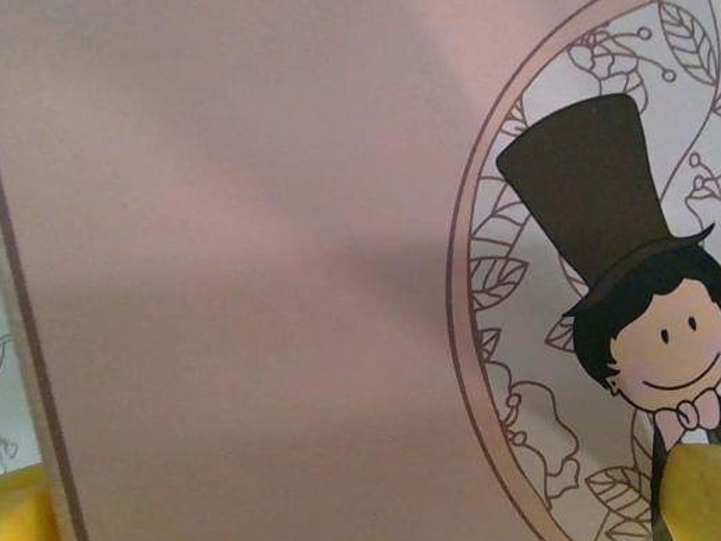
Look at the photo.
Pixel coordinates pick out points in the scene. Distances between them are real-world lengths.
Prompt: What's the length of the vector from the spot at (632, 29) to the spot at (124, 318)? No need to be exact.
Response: 4 inches

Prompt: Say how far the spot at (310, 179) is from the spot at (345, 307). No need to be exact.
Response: 1 inch

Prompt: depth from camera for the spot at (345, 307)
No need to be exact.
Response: 4 inches

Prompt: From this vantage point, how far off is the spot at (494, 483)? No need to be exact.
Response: 4 inches

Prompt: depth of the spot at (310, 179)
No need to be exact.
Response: 4 inches

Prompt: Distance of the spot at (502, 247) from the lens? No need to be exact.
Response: 4 inches

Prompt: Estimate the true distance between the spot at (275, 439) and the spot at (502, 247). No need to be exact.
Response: 2 inches

